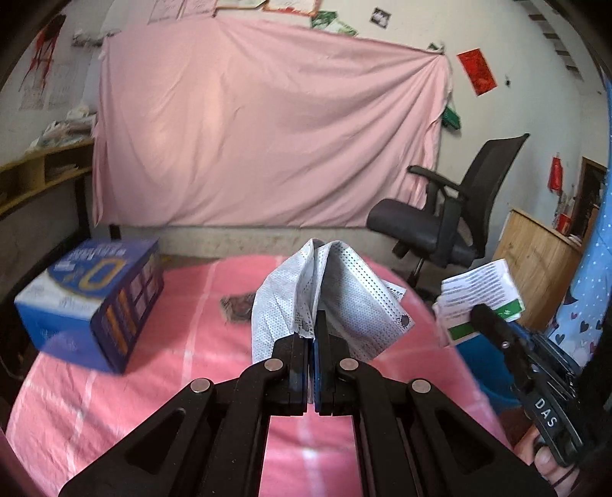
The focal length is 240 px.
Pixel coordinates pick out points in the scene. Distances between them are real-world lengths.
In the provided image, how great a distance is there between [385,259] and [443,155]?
773 millimetres

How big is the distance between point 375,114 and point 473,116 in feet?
2.527

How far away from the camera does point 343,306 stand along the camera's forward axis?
0.137m

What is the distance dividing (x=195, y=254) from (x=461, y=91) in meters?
1.934

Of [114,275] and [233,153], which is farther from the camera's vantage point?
[233,153]

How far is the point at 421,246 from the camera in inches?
27.58

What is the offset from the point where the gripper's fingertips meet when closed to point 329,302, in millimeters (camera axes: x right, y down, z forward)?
(13, -8, 8)

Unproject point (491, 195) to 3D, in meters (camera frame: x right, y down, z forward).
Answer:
(0.575, -0.193, 0.550)

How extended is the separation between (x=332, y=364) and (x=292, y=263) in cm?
6.2

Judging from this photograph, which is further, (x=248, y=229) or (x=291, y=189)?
(x=248, y=229)

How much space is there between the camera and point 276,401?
6.5cm

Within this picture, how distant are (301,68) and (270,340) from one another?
1.185 meters

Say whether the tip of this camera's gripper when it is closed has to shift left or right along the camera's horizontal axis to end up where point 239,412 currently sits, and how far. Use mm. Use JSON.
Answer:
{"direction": "left", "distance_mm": 19}

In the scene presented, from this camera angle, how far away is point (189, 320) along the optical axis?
0.241 m

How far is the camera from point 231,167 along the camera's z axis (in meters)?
1.018

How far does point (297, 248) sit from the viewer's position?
133.7 cm

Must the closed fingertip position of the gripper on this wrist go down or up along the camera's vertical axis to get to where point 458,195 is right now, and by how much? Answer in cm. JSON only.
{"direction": "up", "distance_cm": 21.8}

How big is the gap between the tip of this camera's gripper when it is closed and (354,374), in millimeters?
61

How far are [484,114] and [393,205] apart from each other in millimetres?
1123

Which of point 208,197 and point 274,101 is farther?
point 208,197

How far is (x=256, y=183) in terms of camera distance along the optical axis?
1.080 meters

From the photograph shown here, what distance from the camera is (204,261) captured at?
4.040ft

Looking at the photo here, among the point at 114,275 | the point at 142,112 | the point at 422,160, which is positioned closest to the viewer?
the point at 114,275

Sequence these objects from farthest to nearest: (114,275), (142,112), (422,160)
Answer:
(422,160) → (142,112) → (114,275)

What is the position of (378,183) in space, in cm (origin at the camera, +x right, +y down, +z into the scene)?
(36.7, -38.9, 114.9)

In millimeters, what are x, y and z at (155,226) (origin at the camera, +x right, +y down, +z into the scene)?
(-819, -168, 1063)

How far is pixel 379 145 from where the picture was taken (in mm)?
1055
